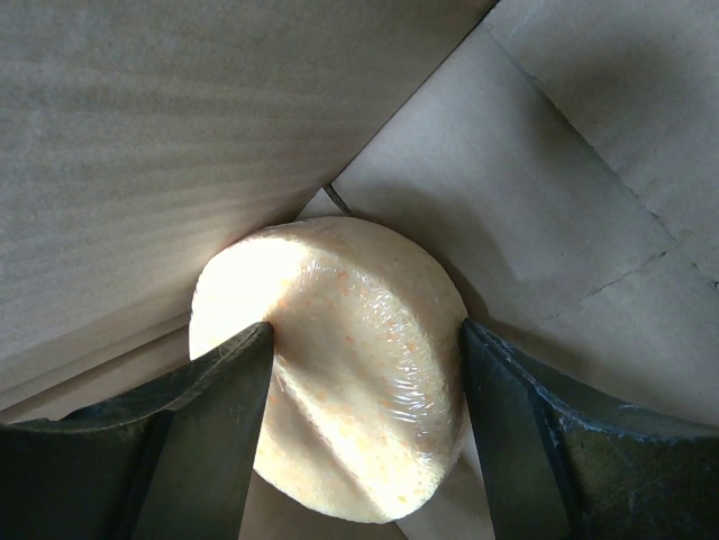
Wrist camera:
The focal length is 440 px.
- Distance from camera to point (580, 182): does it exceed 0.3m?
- No.
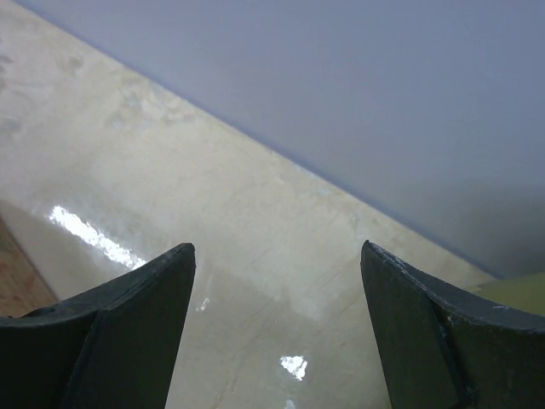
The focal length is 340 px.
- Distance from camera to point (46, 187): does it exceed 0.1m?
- Yes.
